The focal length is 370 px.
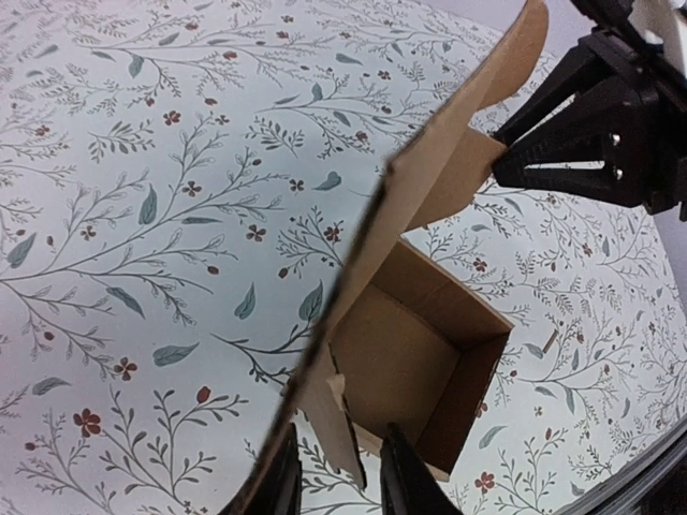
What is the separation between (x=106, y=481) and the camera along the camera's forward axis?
0.166 metres

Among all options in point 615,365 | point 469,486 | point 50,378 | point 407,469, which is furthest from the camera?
point 615,365

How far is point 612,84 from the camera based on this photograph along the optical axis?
115mm

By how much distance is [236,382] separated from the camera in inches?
8.58

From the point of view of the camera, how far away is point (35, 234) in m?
0.211

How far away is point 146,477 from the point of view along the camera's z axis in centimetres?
17.6

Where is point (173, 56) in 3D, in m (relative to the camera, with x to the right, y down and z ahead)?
(-0.172, -0.201, 0.313)

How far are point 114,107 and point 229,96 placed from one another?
0.359ft

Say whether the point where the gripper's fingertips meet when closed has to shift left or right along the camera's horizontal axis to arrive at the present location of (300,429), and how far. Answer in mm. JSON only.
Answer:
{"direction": "left", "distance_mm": 26}

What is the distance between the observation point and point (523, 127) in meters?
0.166

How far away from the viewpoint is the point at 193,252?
0.800ft

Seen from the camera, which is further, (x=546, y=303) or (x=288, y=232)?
(x=546, y=303)

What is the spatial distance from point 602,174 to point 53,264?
345 millimetres

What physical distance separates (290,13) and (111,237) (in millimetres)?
348

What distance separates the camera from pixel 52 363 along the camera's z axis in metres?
0.183

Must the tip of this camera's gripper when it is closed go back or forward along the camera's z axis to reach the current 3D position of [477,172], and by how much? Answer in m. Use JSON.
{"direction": "forward", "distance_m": 0.078}

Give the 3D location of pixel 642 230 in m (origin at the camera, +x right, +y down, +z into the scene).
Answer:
(0.475, -0.034, 0.441)

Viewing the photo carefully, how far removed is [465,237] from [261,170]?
0.187 metres

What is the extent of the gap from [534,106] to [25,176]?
1.205 feet

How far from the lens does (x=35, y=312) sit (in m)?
0.192

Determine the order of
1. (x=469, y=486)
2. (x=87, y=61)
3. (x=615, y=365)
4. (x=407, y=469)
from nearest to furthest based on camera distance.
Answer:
(x=407, y=469), (x=469, y=486), (x=87, y=61), (x=615, y=365)

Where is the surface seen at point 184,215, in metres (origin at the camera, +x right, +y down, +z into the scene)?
(-0.115, -0.027, 0.253)

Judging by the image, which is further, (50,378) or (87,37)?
(87,37)

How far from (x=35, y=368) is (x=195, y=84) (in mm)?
277

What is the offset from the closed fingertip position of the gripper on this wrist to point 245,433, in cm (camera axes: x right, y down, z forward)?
(-6.0, 6.2, 11.3)

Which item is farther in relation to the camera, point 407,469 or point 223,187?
point 223,187

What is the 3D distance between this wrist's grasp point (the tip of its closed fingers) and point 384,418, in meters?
0.158
